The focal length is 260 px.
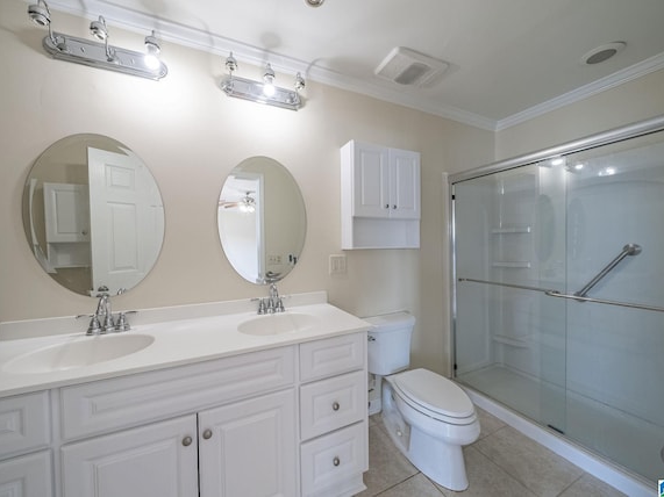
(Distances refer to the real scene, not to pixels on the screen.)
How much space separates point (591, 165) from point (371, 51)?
1.61 m

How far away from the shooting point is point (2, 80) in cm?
109

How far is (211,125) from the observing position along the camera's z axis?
1.44 metres

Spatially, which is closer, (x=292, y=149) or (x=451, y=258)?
(x=292, y=149)

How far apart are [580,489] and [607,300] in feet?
3.61

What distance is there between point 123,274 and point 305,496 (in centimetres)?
132

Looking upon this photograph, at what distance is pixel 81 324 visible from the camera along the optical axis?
1.20m

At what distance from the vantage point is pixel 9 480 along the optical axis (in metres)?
0.77

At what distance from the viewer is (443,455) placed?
136 cm

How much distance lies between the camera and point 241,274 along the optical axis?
152cm

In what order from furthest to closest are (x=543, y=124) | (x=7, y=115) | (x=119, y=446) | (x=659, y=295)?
1. (x=543, y=124)
2. (x=659, y=295)
3. (x=7, y=115)
4. (x=119, y=446)

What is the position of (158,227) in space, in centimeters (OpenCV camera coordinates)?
(-88, -11, 134)

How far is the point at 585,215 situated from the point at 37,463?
9.78 feet

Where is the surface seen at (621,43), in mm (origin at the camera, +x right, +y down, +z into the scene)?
(1635, -1159, 1502)

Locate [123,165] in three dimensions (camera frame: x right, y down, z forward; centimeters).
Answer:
(-101, -40, 128)

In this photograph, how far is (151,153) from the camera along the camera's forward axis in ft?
4.34

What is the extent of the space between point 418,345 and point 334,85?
6.58ft

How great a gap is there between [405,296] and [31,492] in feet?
6.46

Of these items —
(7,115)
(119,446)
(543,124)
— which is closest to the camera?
(119,446)

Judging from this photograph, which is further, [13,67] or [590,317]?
[590,317]

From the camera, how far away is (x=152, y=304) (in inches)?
52.2

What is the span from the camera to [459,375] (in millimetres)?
2216

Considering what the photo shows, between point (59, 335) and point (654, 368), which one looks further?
point (654, 368)
